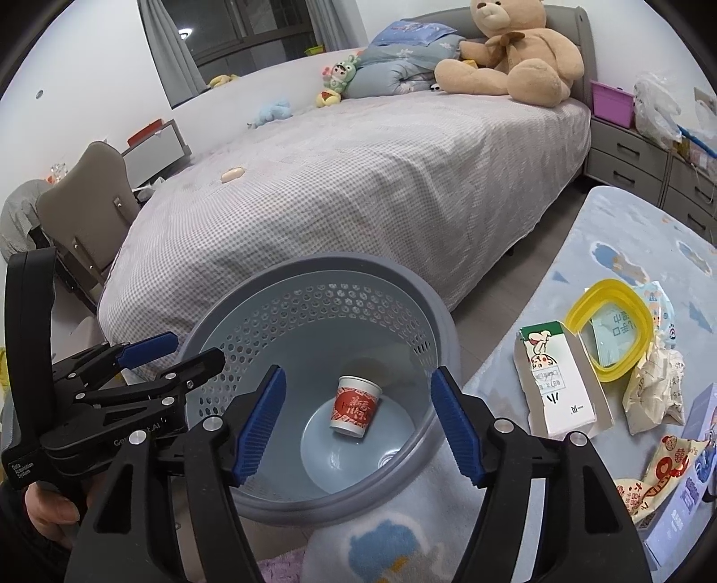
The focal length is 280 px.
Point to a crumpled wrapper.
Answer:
[657, 388]

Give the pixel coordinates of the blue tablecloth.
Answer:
(628, 233)

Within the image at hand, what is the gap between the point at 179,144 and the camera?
921 mm

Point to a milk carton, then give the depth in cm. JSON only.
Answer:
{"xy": [554, 379], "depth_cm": 13.6}

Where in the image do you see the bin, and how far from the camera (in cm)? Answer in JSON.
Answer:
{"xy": [251, 292], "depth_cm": 30.3}

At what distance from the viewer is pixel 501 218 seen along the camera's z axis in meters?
0.599

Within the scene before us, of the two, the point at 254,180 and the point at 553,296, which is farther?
the point at 254,180

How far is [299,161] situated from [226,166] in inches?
13.99

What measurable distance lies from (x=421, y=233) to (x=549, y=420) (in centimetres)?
40.1

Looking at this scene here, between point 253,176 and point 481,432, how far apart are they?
19.65 inches

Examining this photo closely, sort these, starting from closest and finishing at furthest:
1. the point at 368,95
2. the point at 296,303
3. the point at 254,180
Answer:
the point at 296,303 < the point at 254,180 < the point at 368,95

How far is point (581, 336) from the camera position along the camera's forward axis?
170 mm

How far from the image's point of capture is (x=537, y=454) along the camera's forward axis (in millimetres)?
62

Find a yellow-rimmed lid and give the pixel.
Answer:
[607,334]

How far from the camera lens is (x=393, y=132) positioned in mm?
449

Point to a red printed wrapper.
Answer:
[659,480]

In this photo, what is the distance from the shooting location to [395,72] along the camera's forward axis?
1.029 meters

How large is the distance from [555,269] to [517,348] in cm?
12.3

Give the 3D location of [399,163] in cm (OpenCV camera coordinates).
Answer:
(6.3, -21.4, 39.0)

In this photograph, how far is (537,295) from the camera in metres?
0.214

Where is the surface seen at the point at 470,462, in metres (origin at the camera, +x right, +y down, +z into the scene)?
(0.034, 0.050, 0.069)

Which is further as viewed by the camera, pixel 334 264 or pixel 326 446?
pixel 326 446

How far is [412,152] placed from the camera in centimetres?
39.7
